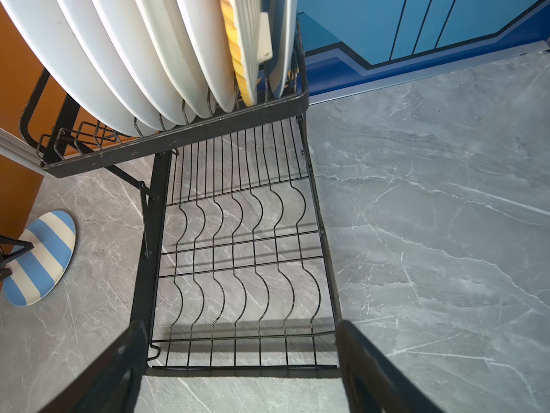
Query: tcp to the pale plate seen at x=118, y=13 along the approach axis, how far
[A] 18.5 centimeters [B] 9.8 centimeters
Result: [B]
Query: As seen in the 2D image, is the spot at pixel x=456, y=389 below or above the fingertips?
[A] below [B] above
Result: [A]
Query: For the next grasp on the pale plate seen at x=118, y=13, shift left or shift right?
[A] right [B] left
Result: [B]
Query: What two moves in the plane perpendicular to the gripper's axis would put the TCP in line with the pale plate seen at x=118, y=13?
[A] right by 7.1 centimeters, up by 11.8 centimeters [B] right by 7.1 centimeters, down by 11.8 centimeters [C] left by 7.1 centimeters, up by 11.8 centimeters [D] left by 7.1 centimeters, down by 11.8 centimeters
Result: [C]
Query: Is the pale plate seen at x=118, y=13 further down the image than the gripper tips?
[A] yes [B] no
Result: [B]
